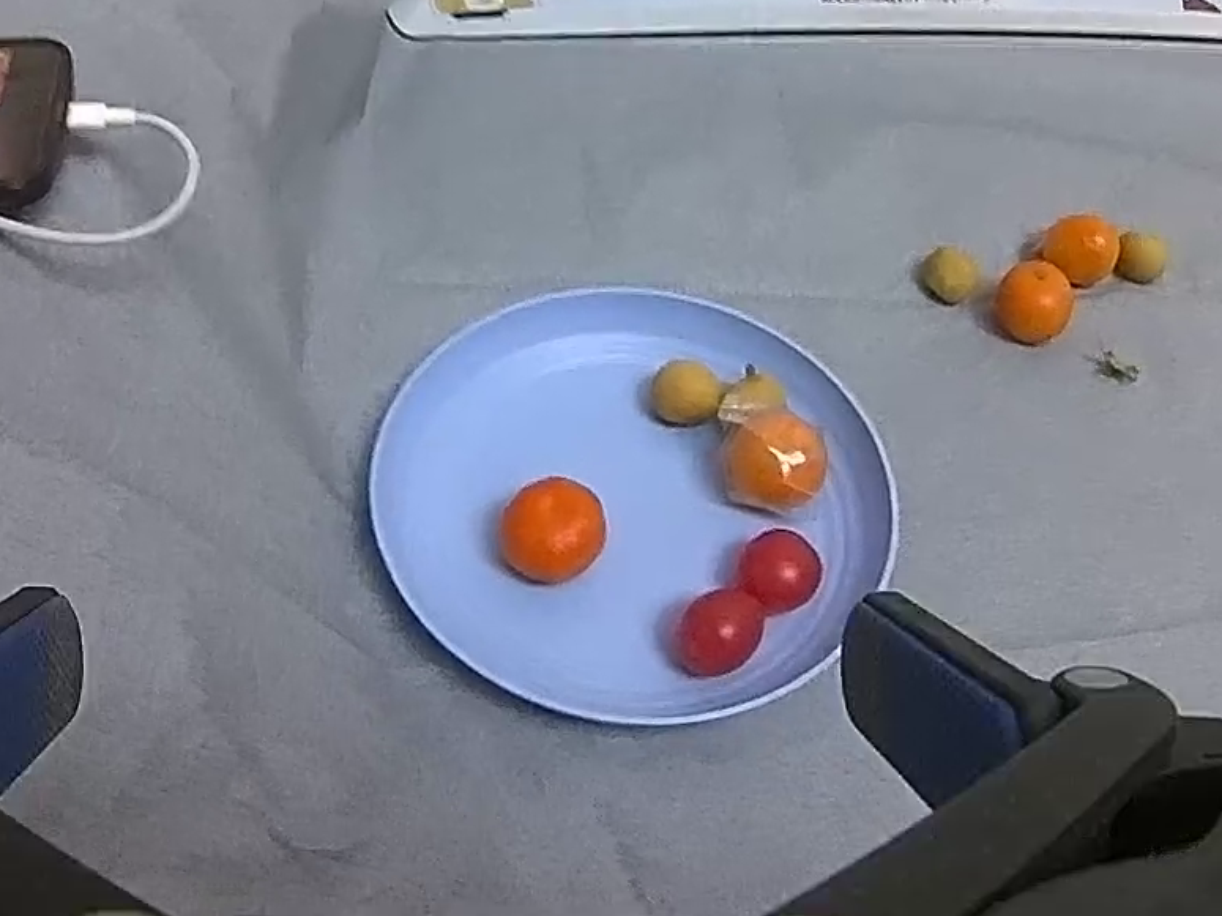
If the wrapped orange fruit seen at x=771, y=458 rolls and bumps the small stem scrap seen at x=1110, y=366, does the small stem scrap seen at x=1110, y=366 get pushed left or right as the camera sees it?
Right.
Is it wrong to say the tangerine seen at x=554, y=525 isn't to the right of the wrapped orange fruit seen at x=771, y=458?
No.
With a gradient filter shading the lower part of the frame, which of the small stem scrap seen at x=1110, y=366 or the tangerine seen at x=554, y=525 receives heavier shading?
The tangerine.
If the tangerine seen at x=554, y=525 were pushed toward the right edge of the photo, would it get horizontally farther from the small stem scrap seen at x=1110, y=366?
No.
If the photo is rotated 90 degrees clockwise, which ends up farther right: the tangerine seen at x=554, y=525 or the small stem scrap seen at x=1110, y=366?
The small stem scrap.
